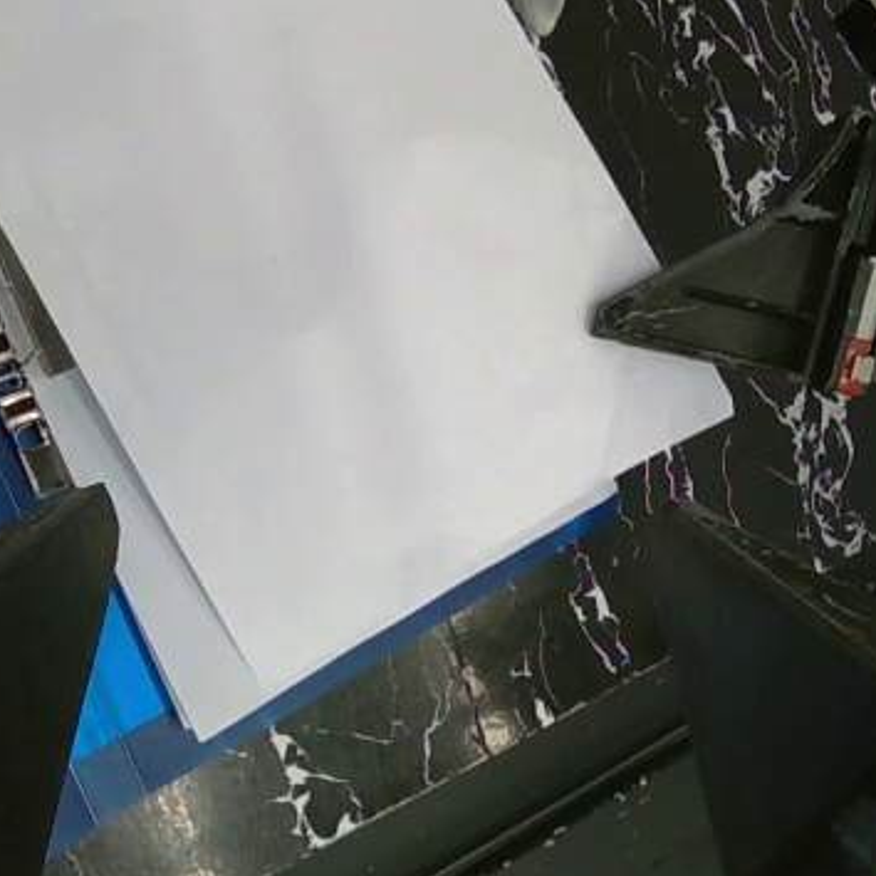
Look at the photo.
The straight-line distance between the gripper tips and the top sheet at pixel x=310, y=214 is 25.5 cm.
